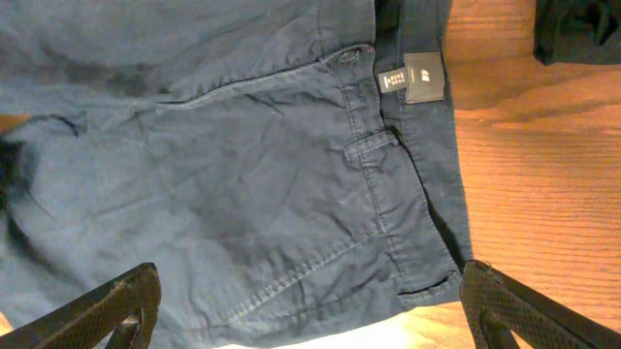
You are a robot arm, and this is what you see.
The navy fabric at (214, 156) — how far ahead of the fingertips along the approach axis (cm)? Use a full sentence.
To be level with the navy fabric at (214, 156), the gripper must still advance 20.1 centimeters.
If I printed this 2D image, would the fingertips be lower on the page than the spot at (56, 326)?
No.
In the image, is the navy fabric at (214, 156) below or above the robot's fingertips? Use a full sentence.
In the image, the navy fabric at (214, 156) is above the robot's fingertips.
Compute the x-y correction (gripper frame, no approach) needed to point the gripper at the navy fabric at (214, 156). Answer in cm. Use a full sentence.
It's 8.8 centimeters left and 3.7 centimeters down in the gripper's frame.
